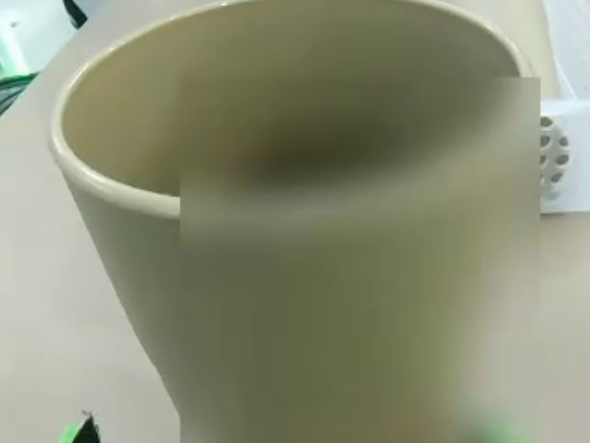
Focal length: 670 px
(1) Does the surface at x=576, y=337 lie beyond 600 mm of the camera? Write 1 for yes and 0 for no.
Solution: 0
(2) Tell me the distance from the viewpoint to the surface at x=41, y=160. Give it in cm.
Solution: 41.3 cm.
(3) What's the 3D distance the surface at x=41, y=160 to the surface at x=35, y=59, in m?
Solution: 0.475 m.
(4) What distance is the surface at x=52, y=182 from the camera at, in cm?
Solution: 39.1 cm.
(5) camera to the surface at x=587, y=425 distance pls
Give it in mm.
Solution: 226 mm.
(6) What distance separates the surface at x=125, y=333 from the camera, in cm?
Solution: 28.6 cm.
